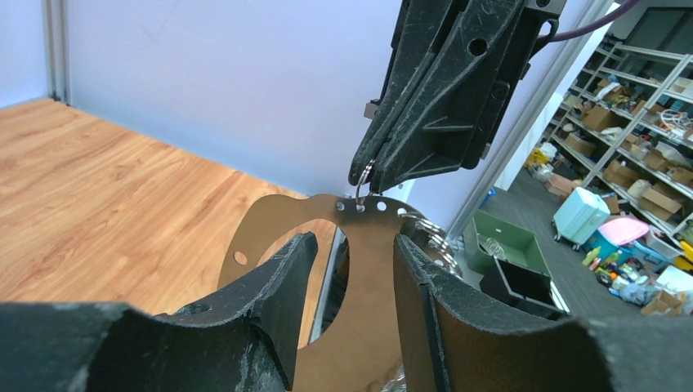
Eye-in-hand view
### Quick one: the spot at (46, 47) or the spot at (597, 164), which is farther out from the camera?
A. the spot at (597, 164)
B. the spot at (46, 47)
A

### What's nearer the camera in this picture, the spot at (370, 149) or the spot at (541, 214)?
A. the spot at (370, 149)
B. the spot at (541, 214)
A

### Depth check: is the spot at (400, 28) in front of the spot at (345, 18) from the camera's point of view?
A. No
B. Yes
B

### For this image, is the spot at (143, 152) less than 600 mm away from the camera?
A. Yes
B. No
B

